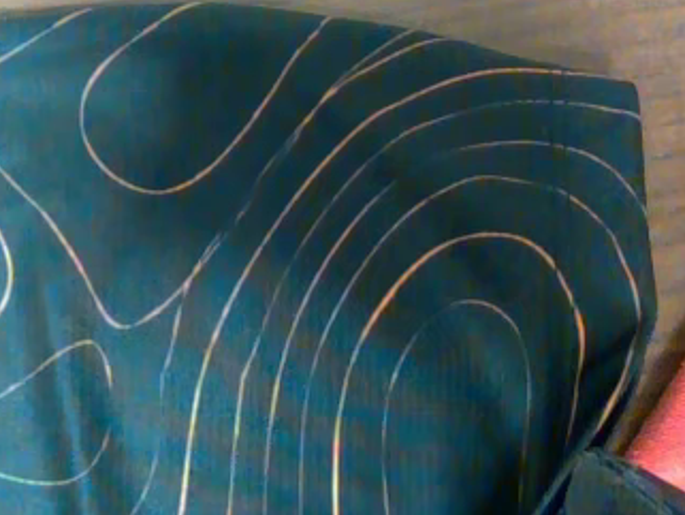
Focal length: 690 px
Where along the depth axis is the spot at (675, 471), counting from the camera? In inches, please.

6.7in

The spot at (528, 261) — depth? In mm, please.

174mm

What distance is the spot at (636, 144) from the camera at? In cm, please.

17.4cm

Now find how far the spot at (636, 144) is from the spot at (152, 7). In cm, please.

12.1cm

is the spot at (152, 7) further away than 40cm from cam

no

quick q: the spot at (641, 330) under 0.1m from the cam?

no

